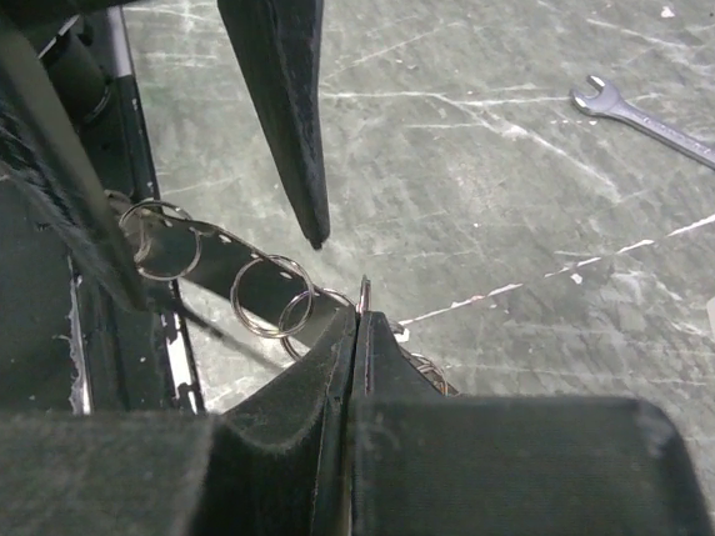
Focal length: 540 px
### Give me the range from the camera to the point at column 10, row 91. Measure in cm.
9.7cm.

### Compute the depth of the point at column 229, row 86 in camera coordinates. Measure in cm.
42.3cm.

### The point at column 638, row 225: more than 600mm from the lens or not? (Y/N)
N.

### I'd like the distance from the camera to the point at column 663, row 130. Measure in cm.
39.2cm.

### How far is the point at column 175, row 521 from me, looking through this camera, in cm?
3.1cm.

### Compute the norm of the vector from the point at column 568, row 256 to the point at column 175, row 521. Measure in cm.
36.7cm.

